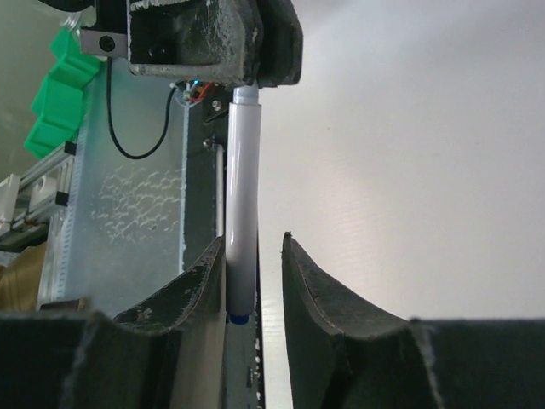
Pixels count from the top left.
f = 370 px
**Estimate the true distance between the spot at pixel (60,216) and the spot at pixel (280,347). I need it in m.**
0.621 m

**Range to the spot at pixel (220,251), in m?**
0.126 m

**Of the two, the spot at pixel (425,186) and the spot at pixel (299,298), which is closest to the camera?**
the spot at pixel (299,298)

